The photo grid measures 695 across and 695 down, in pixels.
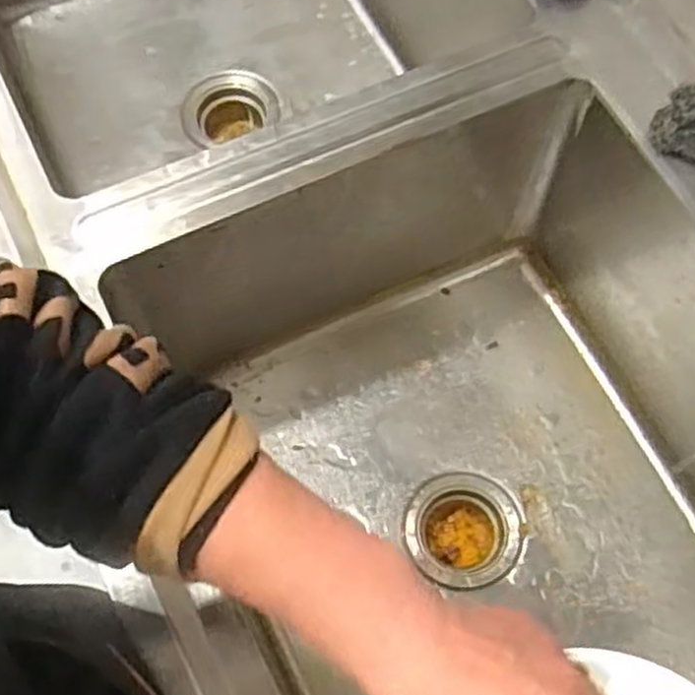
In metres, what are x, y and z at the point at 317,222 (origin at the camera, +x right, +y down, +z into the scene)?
(-0.024, -0.099, 0.656)

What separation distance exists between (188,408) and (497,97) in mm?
424

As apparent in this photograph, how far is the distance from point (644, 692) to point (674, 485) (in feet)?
1.344

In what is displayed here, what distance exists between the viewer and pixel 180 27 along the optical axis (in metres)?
0.979

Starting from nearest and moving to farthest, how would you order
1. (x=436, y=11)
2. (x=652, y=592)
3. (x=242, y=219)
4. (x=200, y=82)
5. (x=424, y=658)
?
(x=424, y=658)
(x=242, y=219)
(x=652, y=592)
(x=200, y=82)
(x=436, y=11)

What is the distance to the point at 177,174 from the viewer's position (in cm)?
60.2

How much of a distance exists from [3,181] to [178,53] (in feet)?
1.353

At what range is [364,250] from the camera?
2.412 feet

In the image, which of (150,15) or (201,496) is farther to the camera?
(150,15)

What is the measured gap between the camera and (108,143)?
0.925 m

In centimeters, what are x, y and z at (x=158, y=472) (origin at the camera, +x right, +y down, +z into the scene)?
(-7.3, 4.8, 30.1)

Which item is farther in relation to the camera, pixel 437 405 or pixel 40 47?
pixel 40 47

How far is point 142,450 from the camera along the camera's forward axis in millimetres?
298

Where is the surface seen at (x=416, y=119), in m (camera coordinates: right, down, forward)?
(0.052, -0.169, 0.619)

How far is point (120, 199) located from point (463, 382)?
38.0 cm

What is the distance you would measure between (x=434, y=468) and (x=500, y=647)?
45.3cm

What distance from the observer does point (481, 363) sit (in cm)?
81.1

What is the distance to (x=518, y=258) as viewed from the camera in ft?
2.767

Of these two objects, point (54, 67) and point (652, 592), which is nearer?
point (652, 592)

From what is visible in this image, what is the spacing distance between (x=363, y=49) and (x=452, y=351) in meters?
0.391

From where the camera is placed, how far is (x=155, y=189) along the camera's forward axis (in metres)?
0.595

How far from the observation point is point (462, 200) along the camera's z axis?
742 mm

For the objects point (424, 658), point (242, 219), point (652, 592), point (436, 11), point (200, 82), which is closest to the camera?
point (424, 658)
